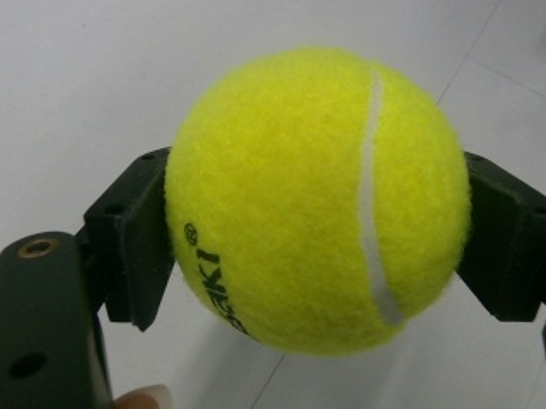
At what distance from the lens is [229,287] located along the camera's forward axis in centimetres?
5.8

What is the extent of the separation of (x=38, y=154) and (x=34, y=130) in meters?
0.014

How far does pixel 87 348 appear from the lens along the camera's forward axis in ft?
0.171

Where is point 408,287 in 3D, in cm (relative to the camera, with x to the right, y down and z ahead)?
(2.2, 1.3, 5.8)

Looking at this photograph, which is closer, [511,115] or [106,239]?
[106,239]

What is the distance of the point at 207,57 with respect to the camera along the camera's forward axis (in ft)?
0.663

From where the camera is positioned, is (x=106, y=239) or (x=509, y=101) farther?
(x=509, y=101)

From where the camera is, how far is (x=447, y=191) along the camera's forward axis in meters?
0.058

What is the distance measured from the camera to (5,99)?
0.624ft

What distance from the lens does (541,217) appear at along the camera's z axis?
0.069 meters

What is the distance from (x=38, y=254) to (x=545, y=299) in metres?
0.102

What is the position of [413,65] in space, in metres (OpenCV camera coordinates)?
(0.079, -0.078, 0.204)

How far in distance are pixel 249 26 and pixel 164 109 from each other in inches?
2.80

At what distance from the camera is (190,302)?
0.156 metres

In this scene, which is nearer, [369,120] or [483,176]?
[369,120]

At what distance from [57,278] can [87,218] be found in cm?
1.3

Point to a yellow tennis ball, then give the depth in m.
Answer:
(318, 200), 0.051 m

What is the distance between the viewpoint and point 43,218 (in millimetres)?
168
